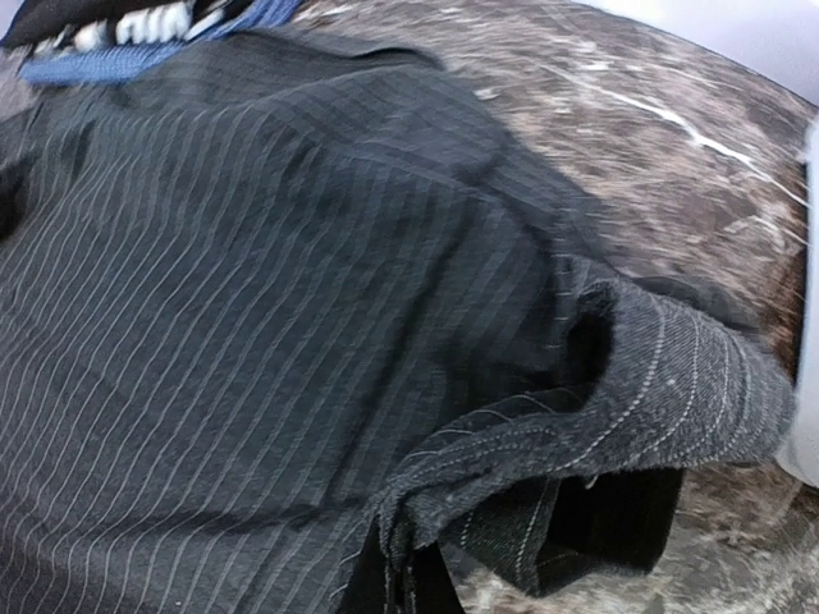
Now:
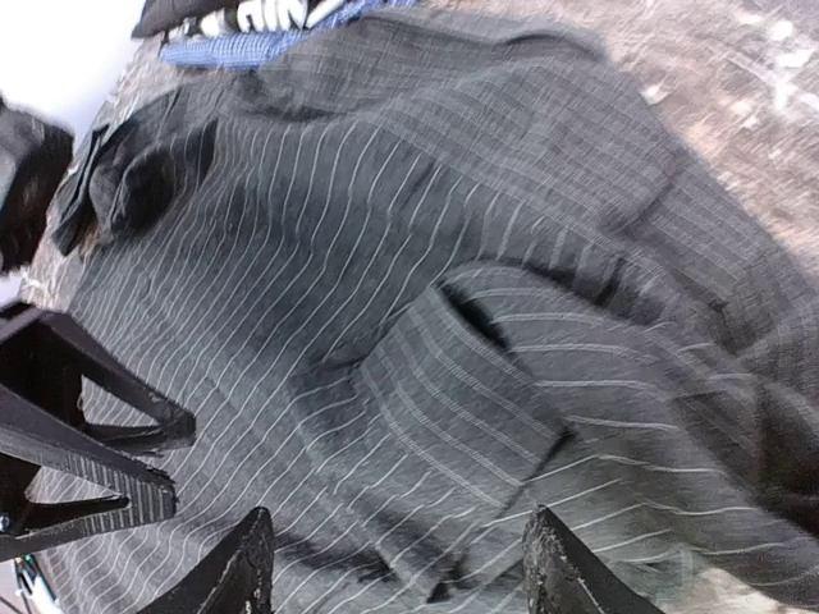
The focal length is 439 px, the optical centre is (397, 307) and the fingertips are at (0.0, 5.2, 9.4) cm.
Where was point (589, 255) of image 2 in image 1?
[452, 196]
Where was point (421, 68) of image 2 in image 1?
[291, 78]
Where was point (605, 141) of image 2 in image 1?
[450, 122]
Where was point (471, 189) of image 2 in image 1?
[347, 161]
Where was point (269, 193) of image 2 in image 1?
[154, 179]
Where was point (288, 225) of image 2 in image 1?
[172, 209]
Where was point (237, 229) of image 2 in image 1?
[115, 220]
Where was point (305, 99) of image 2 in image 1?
[181, 102]
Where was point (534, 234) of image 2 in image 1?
[405, 187]
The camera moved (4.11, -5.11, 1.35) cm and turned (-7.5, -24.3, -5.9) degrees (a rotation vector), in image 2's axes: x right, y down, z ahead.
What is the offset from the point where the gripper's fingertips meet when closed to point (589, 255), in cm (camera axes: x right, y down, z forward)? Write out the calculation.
In image 1: (452, 196)
Lens distortion: small
With the camera's turn undone = (452, 196) rotated by (7.5, 24.3, 5.9) degrees = (692, 125)
Disparity in y = 125 − 255 = -130 px
Pixels from centre = 125 − 307 = -182 px
Depth = (focal length × move down − pixels from centre × move ahead) ÷ disparity = (439 × (-5.11) − (-182) × 1.35) ÷ (-130) = (-2243.29 − (-245.7)) ÷ (-130) = -1997.59 ÷ (-130) = 15.4 cm
Right of the camera ≈ 7.2 cm
Down from the camera ≈ -2.0 cm
From the fingertips = (right, down, depth) − fingertips = (7.2, -2.0, 15.4) − (0.0, 5.2, 9.4) = (7.2, -7.2, 6.0) cm
Is that point where the fingertips would close? no
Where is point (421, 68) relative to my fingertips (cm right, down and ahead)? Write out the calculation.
In image 1: (291, 78)
Lens distortion: too large to triangulate
Estimated depth ≈ 23.7 cm
Right of the camera ≈ 1.4 cm
Down from the camera ≈ -14.4 cm
From the fingertips = (right, down, depth) − fingertips = (1.4, -14.4, 23.7) − (0.0, 5.2, 9.4) = (1.4, -19.6, 14.3) cm
Is that point where the fingertips would close? no
